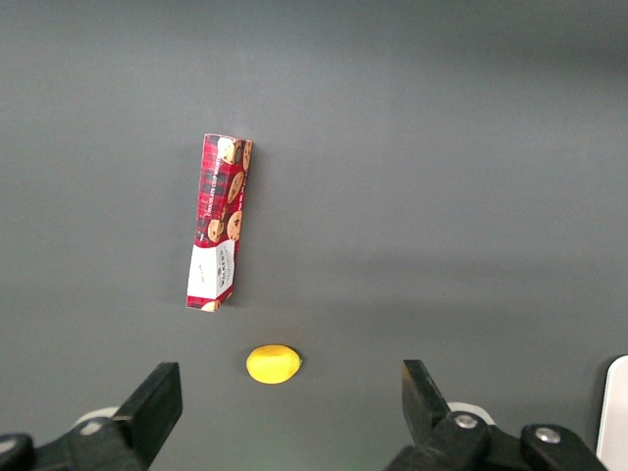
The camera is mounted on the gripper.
If you measured straight from the fruit at column 273, row 365 to the point at column 173, row 306 with a ruler, what would you get? Reply in plain English.
Answer:
Straight-line distance, the fruit at column 273, row 365 to the point at column 173, row 306: 7.0 inches.
Quick one: depth of the box at column 221, row 223? Use a full sentence.
Answer:
In camera coordinates, the box at column 221, row 223 has a depth of 19.4 inches.
Could you estimate how far the fruit at column 273, row 365 is from the camera? Use a full sentence.
Answer:
The camera sees the fruit at column 273, row 365 at a depth of 22.1 inches.
I'd like the distance from the camera to the point at column 164, row 454. Use a full sentence.
Answer:
The point at column 164, row 454 lies at roughly 26.1 inches from the camera.
Could you check if the point at column 106, row 19 is closer to the camera than 11 inches? (Y/N)
Answer:
N
The point at column 173, row 306 — depth? Use a full sentence.
Answer:
The image puts the point at column 173, row 306 at a depth of 22.9 inches.
the depth at the point at column 94, row 34? Use a full sentence.
Answer:
The point at column 94, row 34 appears at a camera distance of 19.9 inches.
how far away is the point at column 375, row 145 from the camera in this shot
Use a full sentence.
Answer:
Relative to the camera, the point at column 375, row 145 sits at a depth of 21.3 inches.
